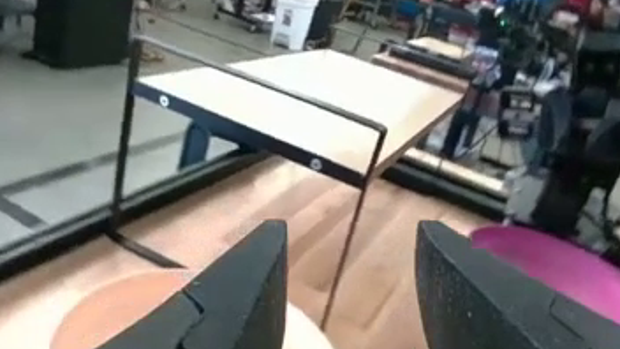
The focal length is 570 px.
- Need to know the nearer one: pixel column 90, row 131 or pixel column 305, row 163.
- pixel column 305, row 163
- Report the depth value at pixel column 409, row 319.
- roughly 1.6 ft
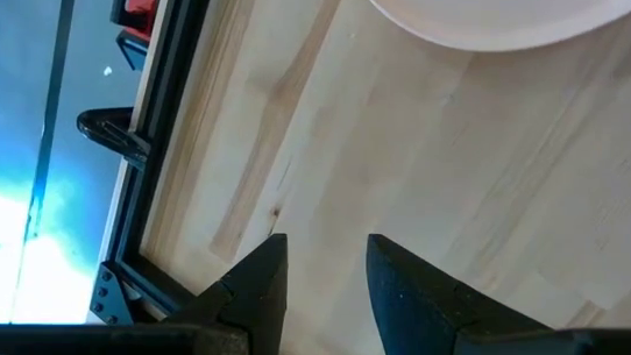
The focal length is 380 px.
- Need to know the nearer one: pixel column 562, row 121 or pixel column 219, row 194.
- pixel column 562, row 121
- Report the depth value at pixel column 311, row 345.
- roughly 1.0 ft
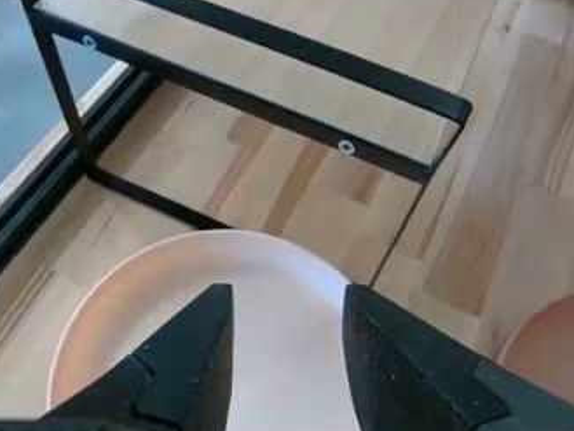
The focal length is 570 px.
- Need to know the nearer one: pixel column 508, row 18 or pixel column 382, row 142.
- pixel column 382, row 142
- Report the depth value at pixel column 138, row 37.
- roughly 0.8 ft
